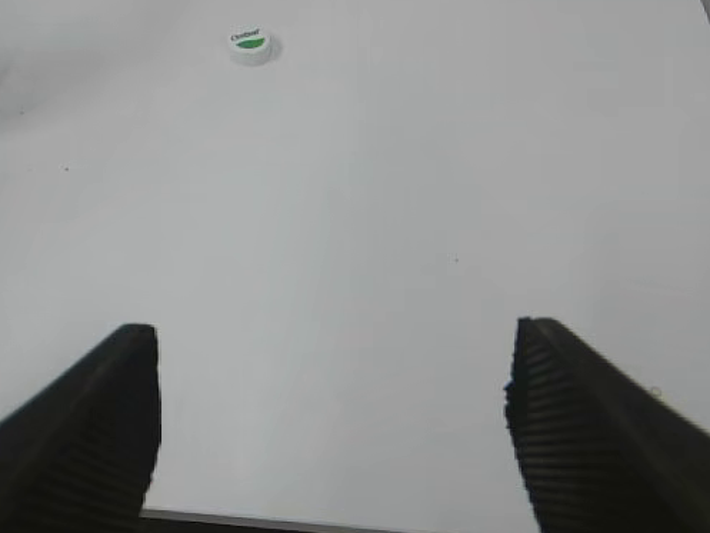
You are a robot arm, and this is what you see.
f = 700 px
Input: is point (47, 333) nearer to camera compared to point (2, 123)
Output: yes
Input: is point (557, 235) nearer to camera compared to point (180, 3)
Output: yes
Input: is point (439, 206) nearer to camera compared to point (413, 399)
Output: no
Input: Need depth of point (699, 372) from the camera.
Output: The depth of point (699, 372) is 40.3 centimetres.
Input: Find the distance between point (557, 235) and point (2, 123).
Output: Between point (557, 235) and point (2, 123), the distance is 35.7 centimetres.
